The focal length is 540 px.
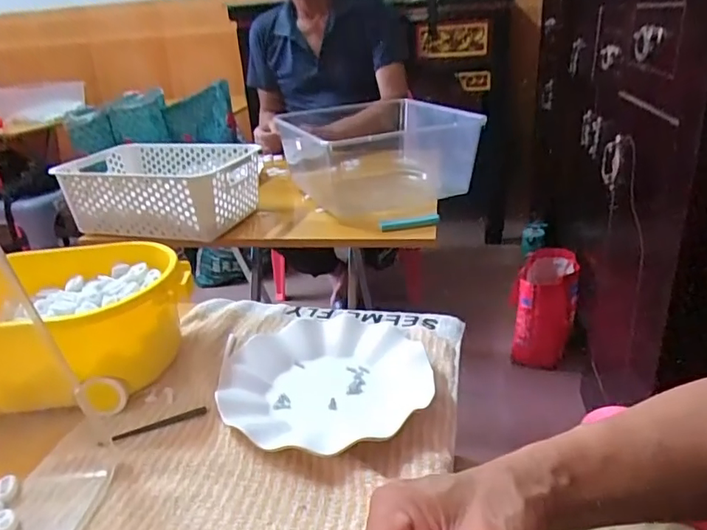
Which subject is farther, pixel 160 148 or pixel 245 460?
pixel 160 148

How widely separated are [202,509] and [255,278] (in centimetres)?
88.3

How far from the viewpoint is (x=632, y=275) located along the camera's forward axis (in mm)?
1286

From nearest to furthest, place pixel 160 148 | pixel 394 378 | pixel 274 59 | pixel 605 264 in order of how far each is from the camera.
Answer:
pixel 394 378 < pixel 160 148 < pixel 605 264 < pixel 274 59

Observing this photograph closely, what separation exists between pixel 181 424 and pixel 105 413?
0.241ft

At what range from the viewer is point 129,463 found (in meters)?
0.416

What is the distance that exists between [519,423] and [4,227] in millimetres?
1767

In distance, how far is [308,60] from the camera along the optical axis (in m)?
1.494

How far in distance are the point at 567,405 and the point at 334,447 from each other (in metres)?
0.988

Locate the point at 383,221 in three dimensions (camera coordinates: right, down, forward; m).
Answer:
(0.049, -0.072, 0.883)

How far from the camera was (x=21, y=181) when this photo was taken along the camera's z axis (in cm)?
191.4

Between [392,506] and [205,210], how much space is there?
0.653 metres

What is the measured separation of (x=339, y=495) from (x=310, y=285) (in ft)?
4.563

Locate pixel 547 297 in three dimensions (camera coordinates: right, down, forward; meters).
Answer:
(0.458, 0.078, 1.272)

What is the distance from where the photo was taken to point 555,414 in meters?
1.197

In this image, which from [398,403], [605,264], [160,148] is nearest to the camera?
[398,403]

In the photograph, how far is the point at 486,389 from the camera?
1.219 m

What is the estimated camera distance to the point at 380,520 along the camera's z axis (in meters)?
0.258

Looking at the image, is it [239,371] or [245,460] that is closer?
[245,460]

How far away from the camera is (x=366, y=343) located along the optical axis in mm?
538

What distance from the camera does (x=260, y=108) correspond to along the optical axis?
64.05 inches

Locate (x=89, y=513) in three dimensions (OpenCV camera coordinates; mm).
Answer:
(-185, 174, 377)

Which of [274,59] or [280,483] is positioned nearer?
[280,483]
